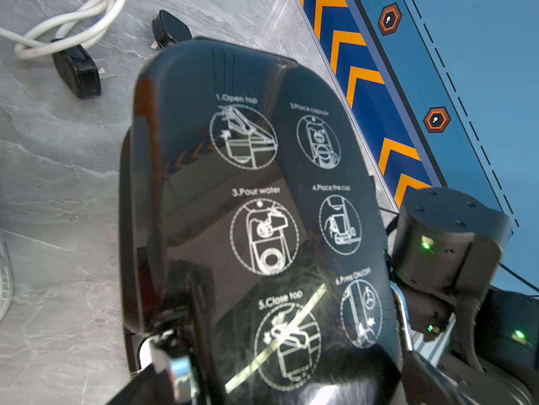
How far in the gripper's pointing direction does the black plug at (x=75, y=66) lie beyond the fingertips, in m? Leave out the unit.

0.217

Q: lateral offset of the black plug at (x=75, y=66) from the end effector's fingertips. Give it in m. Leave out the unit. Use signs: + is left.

0.205

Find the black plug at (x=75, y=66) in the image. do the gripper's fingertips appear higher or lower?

lower

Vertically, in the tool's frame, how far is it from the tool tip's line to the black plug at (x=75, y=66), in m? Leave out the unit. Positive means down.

-0.103

